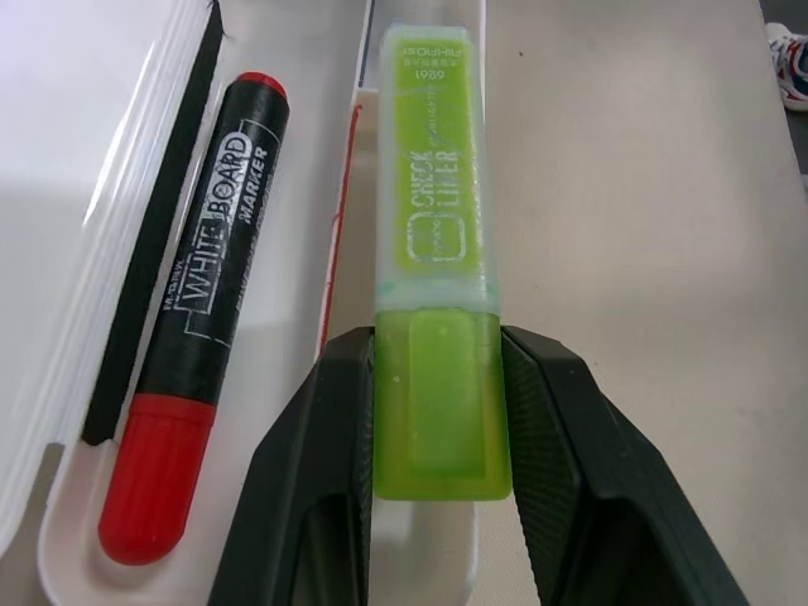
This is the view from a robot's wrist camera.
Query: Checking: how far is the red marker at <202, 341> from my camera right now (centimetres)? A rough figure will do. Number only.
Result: 12
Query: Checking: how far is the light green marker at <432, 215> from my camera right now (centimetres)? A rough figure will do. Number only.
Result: 10
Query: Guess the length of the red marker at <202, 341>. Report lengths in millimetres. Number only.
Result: 130
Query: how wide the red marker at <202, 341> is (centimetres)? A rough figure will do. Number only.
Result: 2
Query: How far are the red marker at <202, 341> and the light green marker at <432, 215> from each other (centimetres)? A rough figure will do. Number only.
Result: 6
